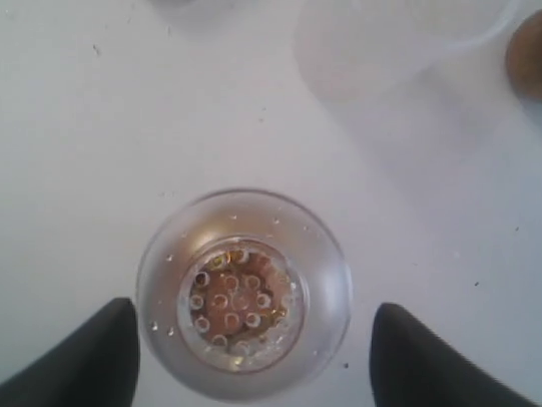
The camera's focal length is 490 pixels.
**Question:** how much do we translate the arm in the plane at right angles to the fingers to target the wooden cup near [540, 55]
Roughly is fine.
**Answer:** Jog 21 centimeters to the right and 6 centimeters up.

**Question:** What's the z-distance of the wooden cup near [540, 55] from the camera? Roughly is fine.
**Answer:** Roughly 36 centimeters.

